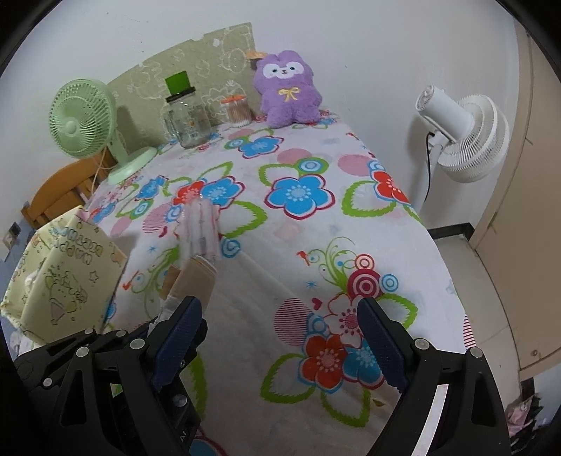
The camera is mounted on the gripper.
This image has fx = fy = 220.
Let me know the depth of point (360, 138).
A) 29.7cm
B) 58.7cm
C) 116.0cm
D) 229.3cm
B)
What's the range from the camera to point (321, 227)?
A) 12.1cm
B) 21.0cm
B)
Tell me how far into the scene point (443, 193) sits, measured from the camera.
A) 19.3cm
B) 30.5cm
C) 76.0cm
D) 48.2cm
C)
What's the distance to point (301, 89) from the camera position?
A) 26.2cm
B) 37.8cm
B)
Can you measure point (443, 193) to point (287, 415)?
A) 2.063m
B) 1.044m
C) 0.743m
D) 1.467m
B)
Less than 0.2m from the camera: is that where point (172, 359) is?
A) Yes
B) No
A)
